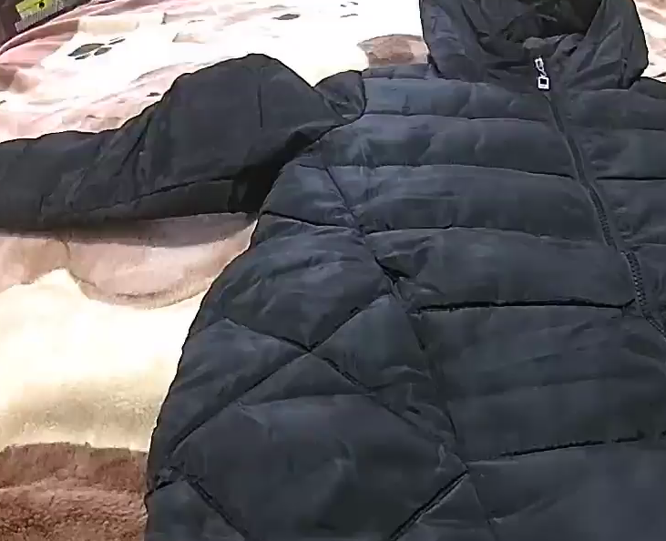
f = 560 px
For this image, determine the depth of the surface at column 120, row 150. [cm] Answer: Around 46.8 centimetres
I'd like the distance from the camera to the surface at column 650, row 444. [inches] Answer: Around 8.3 inches
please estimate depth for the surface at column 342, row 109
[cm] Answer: Around 48.6 centimetres
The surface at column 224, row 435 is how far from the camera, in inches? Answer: Around 9.3 inches
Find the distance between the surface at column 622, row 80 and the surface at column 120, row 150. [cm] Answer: Around 47.5 centimetres
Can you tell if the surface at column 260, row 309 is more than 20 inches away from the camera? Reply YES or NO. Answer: NO
